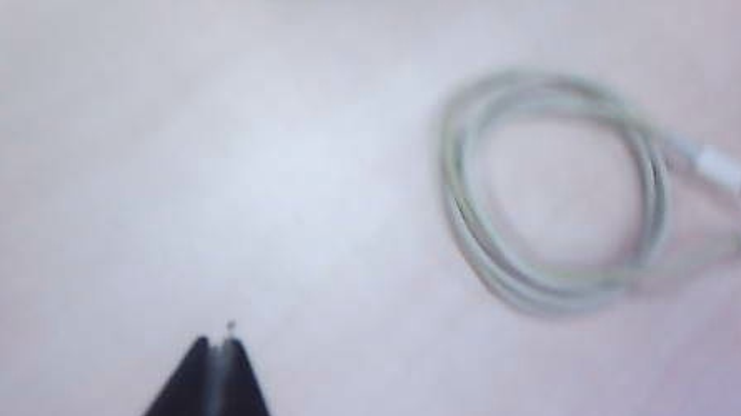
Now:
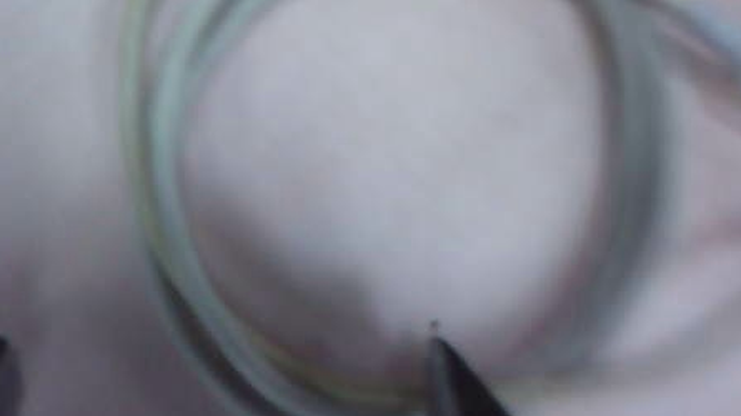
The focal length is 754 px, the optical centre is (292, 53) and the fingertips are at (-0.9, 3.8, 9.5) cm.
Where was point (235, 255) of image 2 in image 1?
[495, 205]
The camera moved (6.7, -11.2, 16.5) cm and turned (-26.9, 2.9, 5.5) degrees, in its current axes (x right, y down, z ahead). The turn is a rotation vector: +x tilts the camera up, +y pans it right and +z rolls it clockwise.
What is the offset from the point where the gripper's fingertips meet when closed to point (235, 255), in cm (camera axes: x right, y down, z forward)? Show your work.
In image 1: (495, 205)
Lens distortion: small
Corrected for the turn = (495, 205) rotated by (26.9, -2.9, -5.5) degrees = (454, -174)
Parallax in y = -174 − 255 = -429 px
Pixels from centre = -174 − 53 = -227 px
Depth = (focal length × move down − pixels from centre × move ahead) / parallax = (754 × (-11.2) − (-227) × 16.5) / (-429) = (-8444.8 − (-3745.5)) / (-429) = -4699.3 / (-429) = 11.0 cm
Right of the camera = (x − centre x) × depth / focal length = (235 − 292) × 11.0 / 754 = -0.8 cm
Down from the camera = (y − centre y) × depth / focal length = (255 − 53) × 11.0 / 754 = 2.9 cm
Offset = (right, down, depth) − fingertips = (-0.8, 2.9, 11.0) − (-0.9, 3.8, 9.5) = (0.1, -0.9, 1.5) cm
Between the fingers? no
